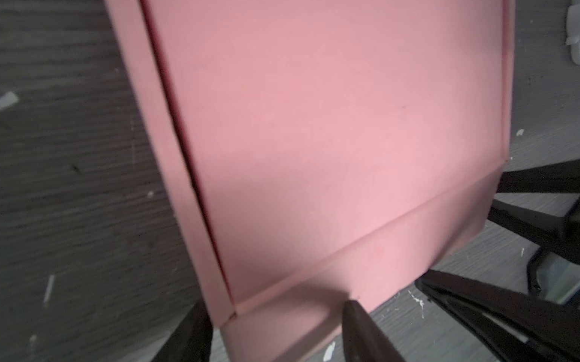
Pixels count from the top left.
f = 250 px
From the camera's point of view, which is nearer: the point at (292, 88) or the point at (315, 342)? the point at (292, 88)
which is deeper the point at (64, 56) or the point at (533, 81) the point at (533, 81)
Find the depth of the point at (281, 186). In millimeters, please. 69 mm
Find out if the point at (351, 124) is farther than 50 mm from the camera yes
